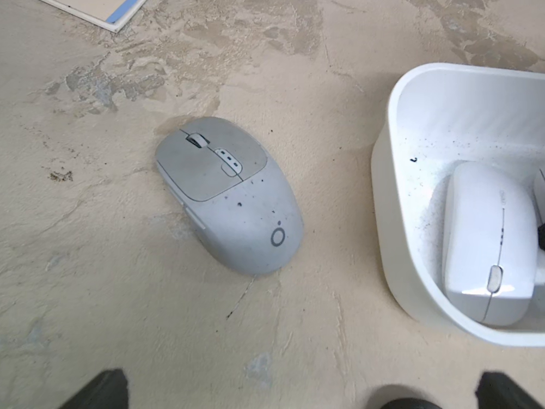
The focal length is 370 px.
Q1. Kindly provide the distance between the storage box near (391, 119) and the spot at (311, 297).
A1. Approx. 11.3 centimetres

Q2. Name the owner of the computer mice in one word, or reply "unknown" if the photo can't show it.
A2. Unknown

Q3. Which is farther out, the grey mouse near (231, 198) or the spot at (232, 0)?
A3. The spot at (232, 0)

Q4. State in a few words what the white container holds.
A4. A white computer mouse

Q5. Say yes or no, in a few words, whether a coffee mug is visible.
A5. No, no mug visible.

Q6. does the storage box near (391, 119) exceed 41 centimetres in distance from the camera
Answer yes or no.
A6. No

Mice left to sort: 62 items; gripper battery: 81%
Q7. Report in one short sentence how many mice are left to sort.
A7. There are 62 items left to sort.

